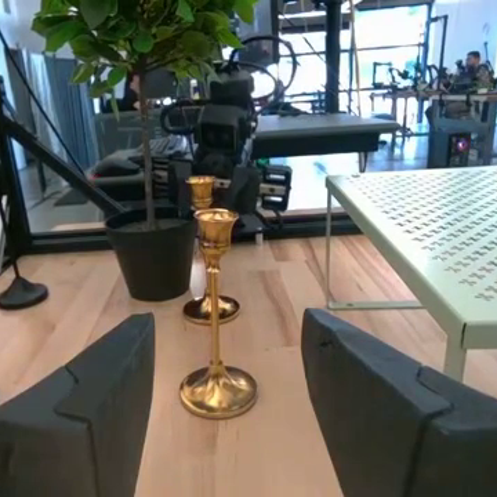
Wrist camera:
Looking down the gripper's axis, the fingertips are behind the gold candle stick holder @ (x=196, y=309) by 14.9 in.
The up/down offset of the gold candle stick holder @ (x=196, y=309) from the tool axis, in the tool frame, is 7.8 in down.
